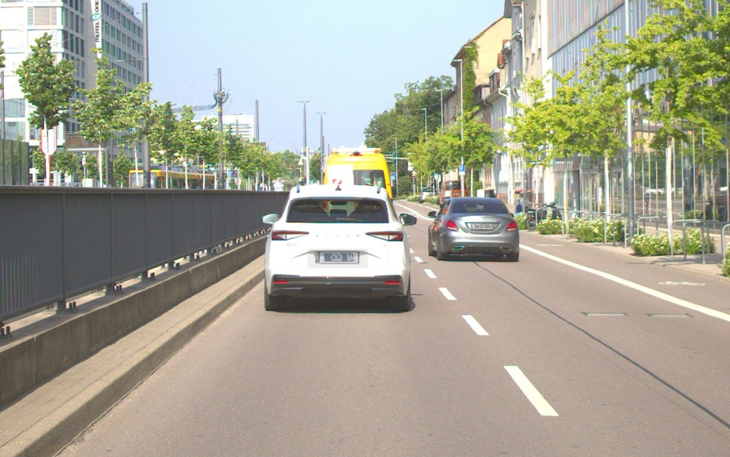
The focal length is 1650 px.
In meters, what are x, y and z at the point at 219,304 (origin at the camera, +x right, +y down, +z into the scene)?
(-1.74, 0.90, 19.73)

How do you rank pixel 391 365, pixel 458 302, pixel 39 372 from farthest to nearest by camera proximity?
pixel 458 302, pixel 391 365, pixel 39 372

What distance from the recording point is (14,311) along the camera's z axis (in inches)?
434

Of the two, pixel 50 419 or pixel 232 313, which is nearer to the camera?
pixel 50 419

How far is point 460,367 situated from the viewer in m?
14.1

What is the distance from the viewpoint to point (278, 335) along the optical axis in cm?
1733

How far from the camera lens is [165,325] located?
656 inches

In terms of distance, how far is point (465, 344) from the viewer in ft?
54.1

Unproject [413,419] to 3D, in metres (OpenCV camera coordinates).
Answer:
(0.32, 1.28, 11.14)

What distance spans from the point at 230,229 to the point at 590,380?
1378cm

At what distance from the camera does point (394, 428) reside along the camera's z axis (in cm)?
1070

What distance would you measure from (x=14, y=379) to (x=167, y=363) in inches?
145

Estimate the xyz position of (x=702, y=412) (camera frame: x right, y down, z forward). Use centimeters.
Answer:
(238, 129, 1159)

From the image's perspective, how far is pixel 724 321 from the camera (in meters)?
19.9

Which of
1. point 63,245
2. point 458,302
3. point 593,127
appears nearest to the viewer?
point 63,245

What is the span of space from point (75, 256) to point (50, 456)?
439 cm

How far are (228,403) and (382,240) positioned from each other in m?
7.87

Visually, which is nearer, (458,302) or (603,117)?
(458,302)

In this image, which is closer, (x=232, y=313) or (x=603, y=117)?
(x=232, y=313)

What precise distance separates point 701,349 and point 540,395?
428 cm

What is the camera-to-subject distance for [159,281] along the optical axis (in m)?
18.0

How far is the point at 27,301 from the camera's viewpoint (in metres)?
11.4

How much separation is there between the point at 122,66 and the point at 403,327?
139 ft
